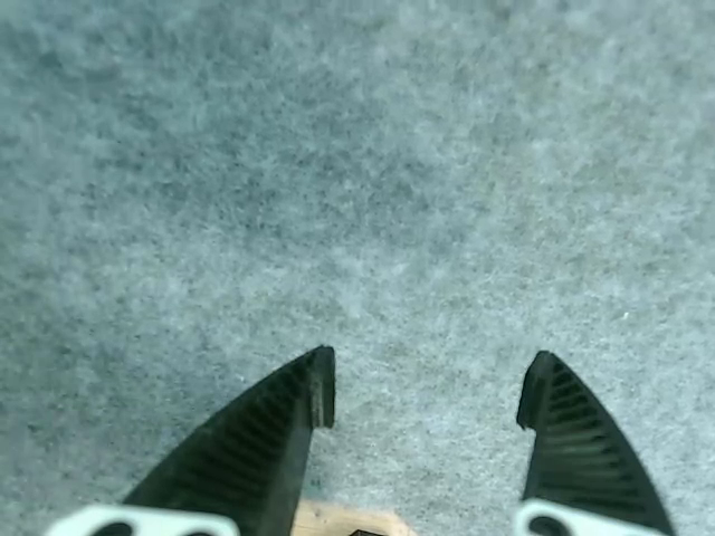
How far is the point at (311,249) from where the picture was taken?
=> About 14.6 centimetres from the camera.
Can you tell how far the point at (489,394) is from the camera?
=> It's about 16.3 centimetres away.
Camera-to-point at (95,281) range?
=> Maybe 14.9 centimetres.
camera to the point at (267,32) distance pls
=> Maybe 12.8 centimetres.
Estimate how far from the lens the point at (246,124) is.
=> Around 13.5 centimetres.
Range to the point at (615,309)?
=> It's roughly 15.4 centimetres from the lens.
